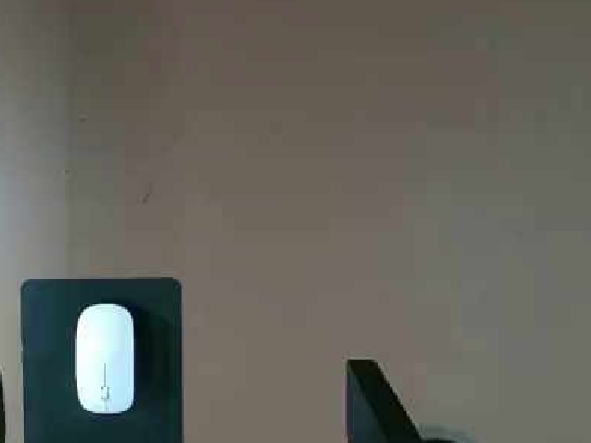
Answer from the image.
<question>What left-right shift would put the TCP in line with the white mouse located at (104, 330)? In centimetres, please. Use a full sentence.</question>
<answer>The left-right offset of the white mouse located at (104, 330) with respect to the end effector is 9.7 cm to the left.</answer>
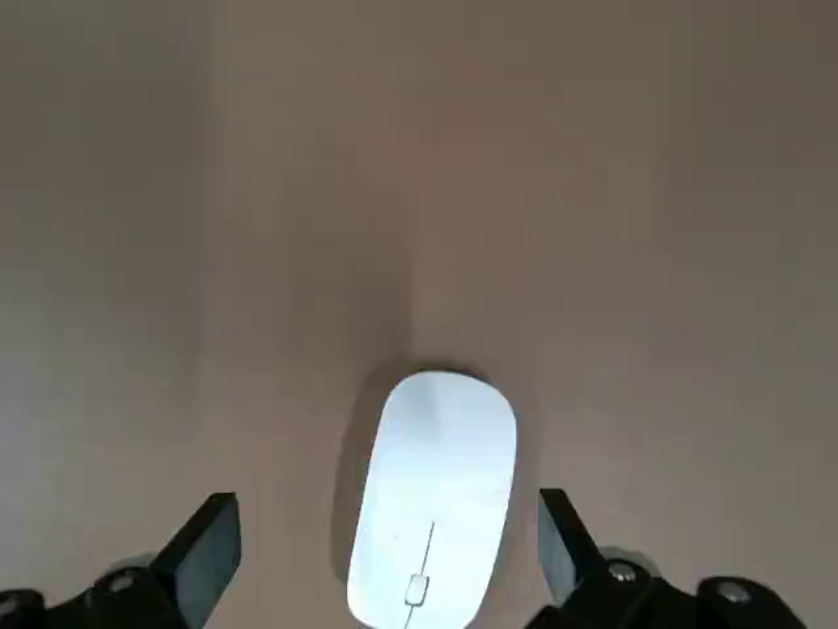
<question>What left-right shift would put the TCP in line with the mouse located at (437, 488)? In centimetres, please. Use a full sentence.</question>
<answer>The left-right offset of the mouse located at (437, 488) with respect to the end effector is 1.5 cm to the right.</answer>
